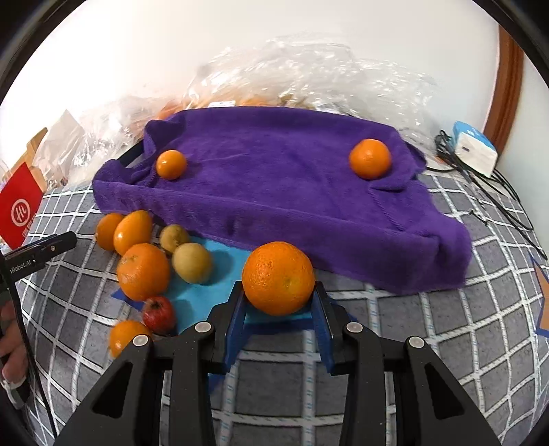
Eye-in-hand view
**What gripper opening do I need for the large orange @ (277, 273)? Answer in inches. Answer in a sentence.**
The span of the large orange @ (277, 273) from edge to edge is 1.4 inches.

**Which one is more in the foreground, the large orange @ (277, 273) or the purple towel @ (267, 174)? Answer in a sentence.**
For the large orange @ (277, 273) versus the purple towel @ (267, 174), closer to the camera is the large orange.

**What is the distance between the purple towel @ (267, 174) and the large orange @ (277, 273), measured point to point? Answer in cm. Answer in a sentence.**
The segment joining the purple towel @ (267, 174) and the large orange @ (277, 273) has a length of 13.2 centimetres.

